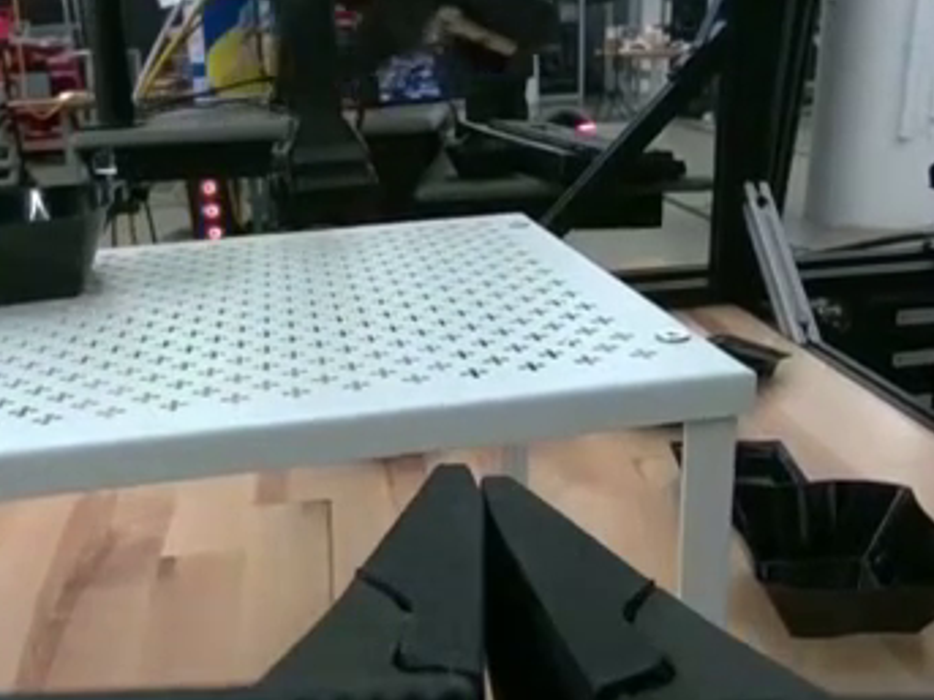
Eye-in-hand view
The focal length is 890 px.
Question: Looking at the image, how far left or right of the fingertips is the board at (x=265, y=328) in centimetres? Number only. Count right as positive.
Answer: -5.8

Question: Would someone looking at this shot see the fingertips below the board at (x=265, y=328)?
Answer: yes

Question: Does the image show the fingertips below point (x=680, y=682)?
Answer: no

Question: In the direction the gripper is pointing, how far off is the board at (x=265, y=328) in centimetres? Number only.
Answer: 18.1

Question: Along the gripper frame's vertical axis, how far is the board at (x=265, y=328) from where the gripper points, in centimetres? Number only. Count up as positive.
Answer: -3.5

